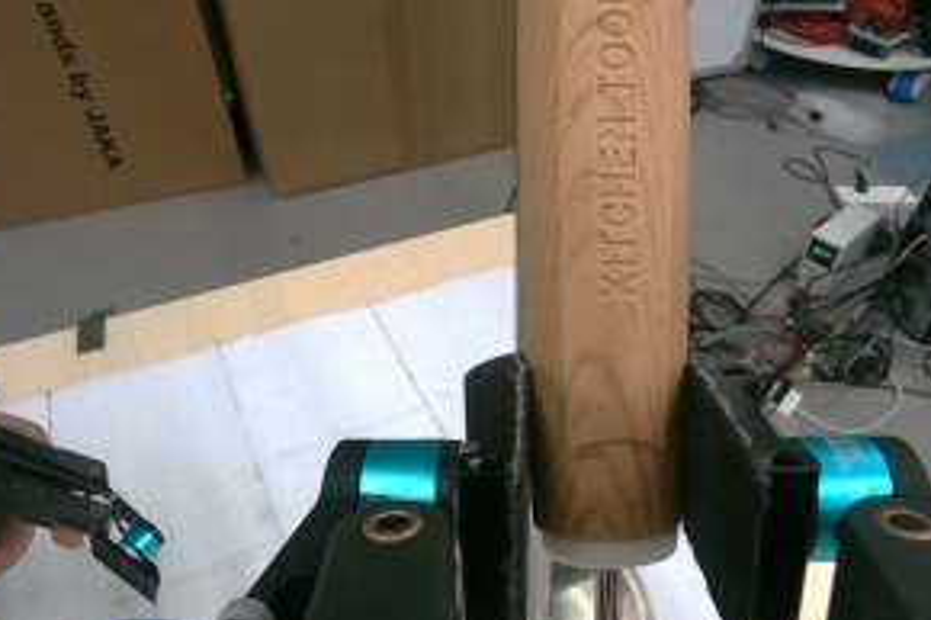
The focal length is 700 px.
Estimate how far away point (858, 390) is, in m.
1.425
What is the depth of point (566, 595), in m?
0.407
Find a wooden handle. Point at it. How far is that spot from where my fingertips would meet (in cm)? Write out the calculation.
Where the fingertips would meet: pixel (587, 425), depth ≈ 11.2 cm
Wooden handle: pixel (601, 46), depth ≈ 9.4 cm
Forward = object depth − fingertip depth = 9.4 − 11.2 = -1.8 cm
Right of the fingertips ≈ 0.1 cm
Down from the fingertips ≈ -5.2 cm
Straight-line distance = √(forward² + right² + down²) = √((-1.8)² + 0.1² + (-5.2)²) = 5.5 cm
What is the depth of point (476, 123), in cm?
203.4
